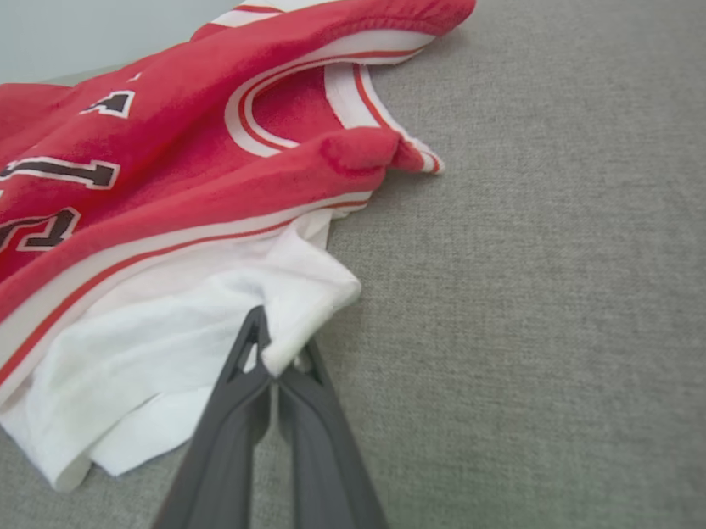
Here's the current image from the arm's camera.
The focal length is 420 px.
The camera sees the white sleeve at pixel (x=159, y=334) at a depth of 11.3 cm.
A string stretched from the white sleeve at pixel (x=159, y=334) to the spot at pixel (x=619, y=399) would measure 12.0 cm.
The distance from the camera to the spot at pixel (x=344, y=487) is 6.0 cm.
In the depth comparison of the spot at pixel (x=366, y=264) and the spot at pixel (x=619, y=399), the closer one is the spot at pixel (x=619, y=399).
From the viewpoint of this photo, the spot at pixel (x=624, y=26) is 20.2 cm away.
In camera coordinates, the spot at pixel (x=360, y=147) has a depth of 13.0 cm.
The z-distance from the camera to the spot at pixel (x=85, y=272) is 12.1 cm.
